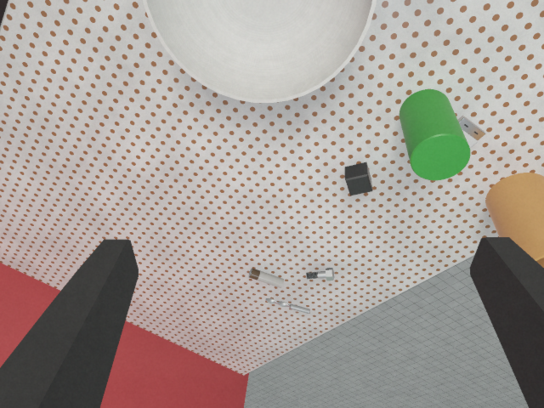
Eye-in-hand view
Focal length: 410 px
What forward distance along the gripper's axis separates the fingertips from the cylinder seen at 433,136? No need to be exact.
~21 cm
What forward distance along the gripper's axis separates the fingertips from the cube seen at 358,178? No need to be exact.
~27 cm
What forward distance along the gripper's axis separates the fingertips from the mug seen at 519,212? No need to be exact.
~23 cm
